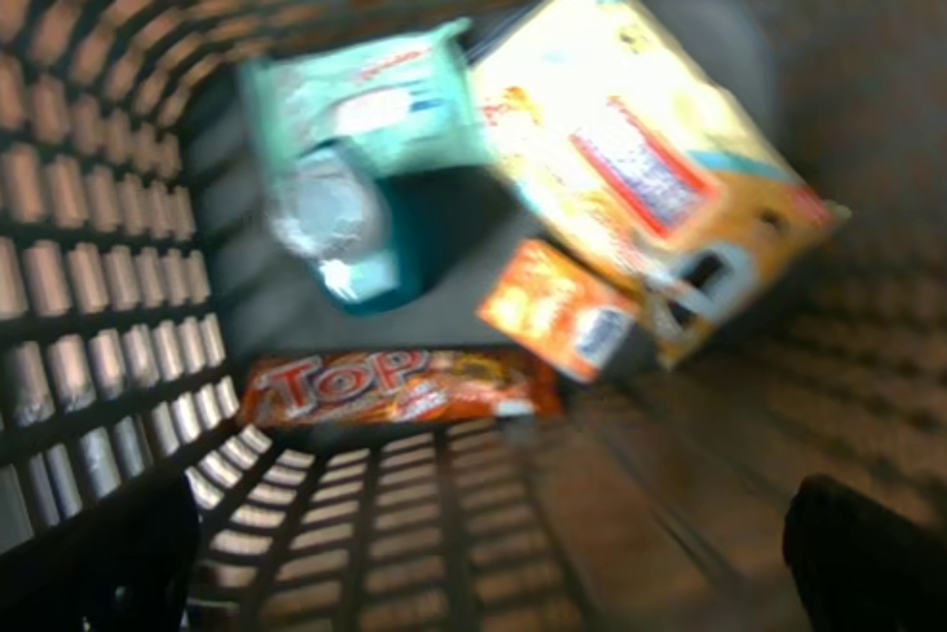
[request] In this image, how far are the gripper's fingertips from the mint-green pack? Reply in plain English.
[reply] The mint-green pack lies roughly 29cm from the fingertips.
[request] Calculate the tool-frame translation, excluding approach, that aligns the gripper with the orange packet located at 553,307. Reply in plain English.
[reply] The in-plane displacement from the gripper axis to the orange packet located at 553,307 amounts to 4cm to the right and 9cm down.
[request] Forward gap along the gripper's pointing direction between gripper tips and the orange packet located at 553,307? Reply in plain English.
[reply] Along the gripper's pointing direction, the orange packet located at 553,307 lies ahead of the fingertips by 24cm.
